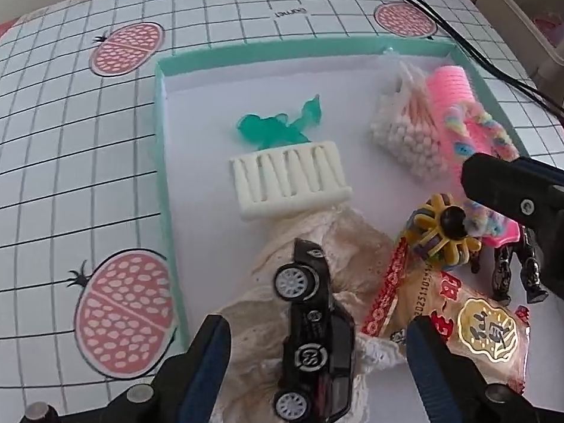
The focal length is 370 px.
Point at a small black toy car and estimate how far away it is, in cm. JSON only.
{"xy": [315, 386], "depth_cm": 11.8}
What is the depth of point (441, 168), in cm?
21.1
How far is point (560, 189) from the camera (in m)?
0.09
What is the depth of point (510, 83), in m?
0.29
